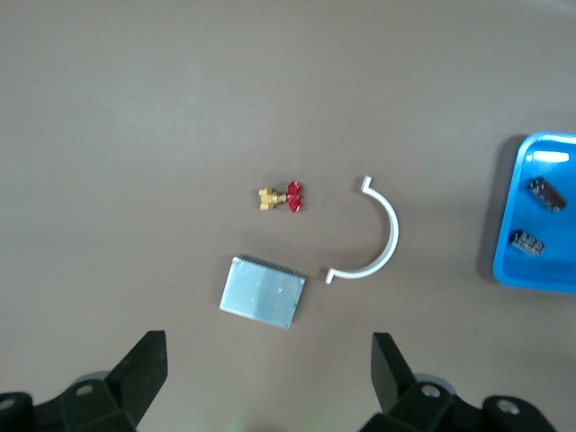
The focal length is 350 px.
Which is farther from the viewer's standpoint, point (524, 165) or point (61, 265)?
point (61, 265)

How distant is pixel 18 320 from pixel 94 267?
0.20m

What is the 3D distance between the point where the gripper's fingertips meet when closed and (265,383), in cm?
58.0

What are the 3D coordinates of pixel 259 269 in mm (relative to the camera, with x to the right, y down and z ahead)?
(-54, 86, 605)

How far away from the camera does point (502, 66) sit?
0.57 metres

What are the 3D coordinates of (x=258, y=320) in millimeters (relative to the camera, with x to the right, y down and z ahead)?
(-61, 191, 659)

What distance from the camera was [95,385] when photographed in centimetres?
10.8

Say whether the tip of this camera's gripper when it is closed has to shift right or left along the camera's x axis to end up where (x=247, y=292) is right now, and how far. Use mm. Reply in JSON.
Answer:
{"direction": "left", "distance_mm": 67}

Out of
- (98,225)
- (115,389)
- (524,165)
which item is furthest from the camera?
(98,225)

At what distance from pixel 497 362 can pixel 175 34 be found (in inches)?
32.59

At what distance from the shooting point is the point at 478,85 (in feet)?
1.89

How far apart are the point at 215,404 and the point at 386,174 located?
0.56 meters

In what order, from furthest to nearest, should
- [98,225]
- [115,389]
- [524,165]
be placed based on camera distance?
[98,225] > [524,165] > [115,389]

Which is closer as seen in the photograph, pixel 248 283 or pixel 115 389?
pixel 115 389

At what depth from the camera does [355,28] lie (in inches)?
22.29

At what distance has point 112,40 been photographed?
58.1 centimetres

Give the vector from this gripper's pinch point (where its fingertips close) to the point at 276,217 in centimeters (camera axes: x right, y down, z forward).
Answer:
(-1.5, -6.7, 46.2)

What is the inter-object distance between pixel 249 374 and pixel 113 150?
0.49m

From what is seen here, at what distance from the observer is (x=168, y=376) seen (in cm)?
68.5

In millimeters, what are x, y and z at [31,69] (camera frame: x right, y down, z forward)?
(-445, -257, 592)

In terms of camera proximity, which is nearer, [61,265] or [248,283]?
[248,283]

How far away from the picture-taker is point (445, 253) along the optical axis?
0.63 metres

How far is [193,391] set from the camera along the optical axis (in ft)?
2.26

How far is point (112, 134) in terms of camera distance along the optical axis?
60.8 centimetres

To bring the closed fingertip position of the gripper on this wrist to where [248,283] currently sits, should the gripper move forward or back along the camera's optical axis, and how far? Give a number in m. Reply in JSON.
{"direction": "forward", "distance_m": 0.446}

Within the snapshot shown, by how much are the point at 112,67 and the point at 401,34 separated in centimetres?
48.7

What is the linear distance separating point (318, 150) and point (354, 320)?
0.32 meters
